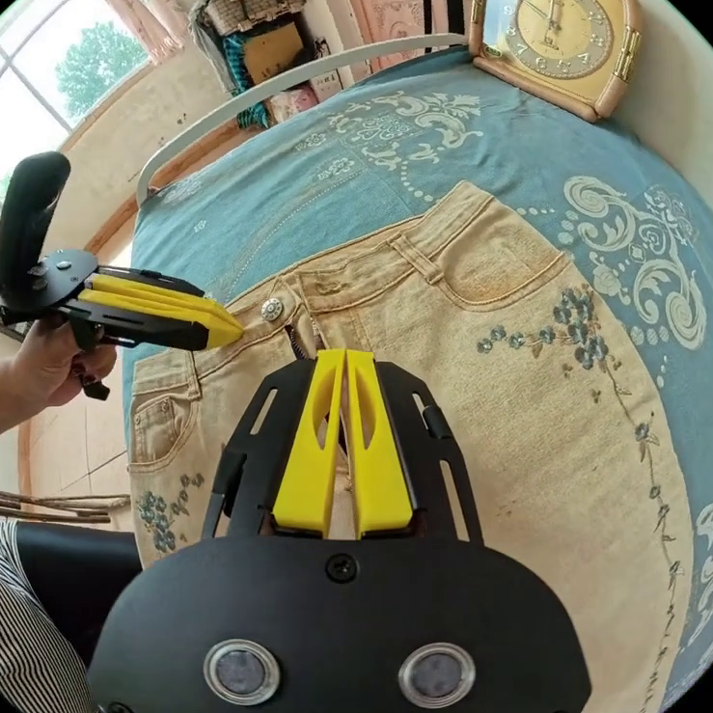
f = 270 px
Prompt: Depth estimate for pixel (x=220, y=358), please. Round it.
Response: 8 in

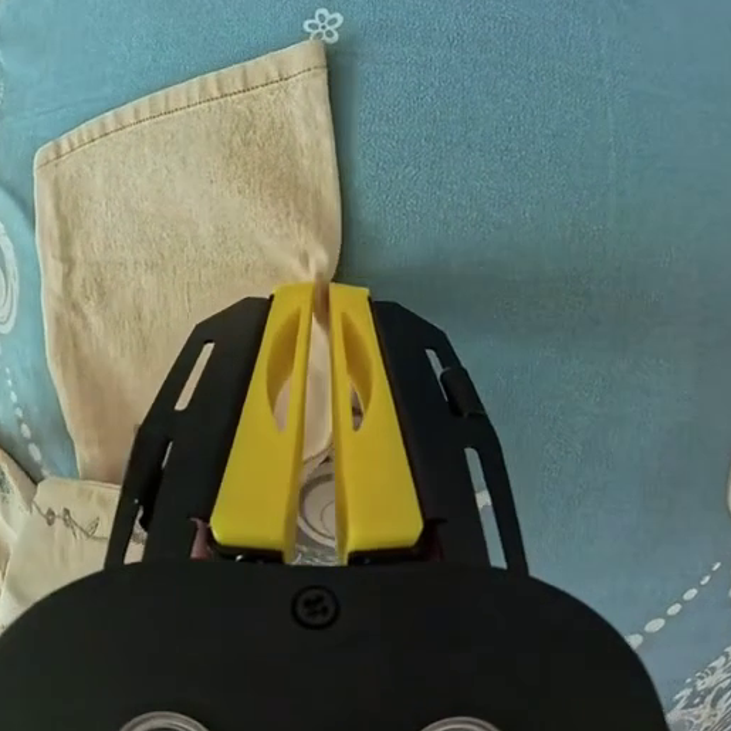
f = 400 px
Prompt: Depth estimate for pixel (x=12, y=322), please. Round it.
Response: 9 in

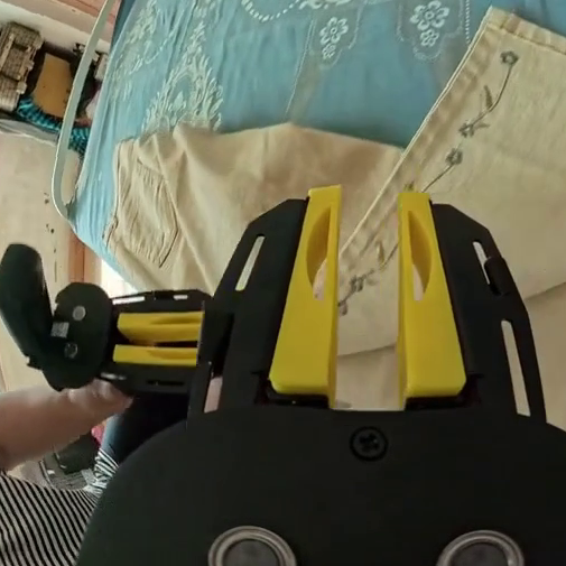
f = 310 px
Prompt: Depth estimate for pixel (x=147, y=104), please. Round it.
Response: 21 in

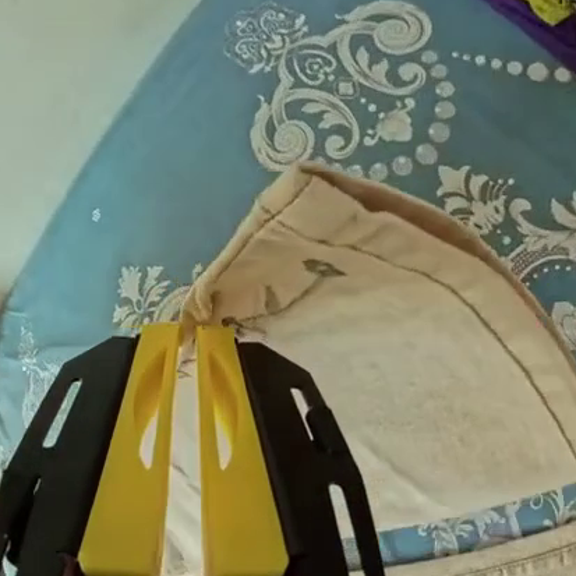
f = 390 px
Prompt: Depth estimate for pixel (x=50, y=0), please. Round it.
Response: 16 in

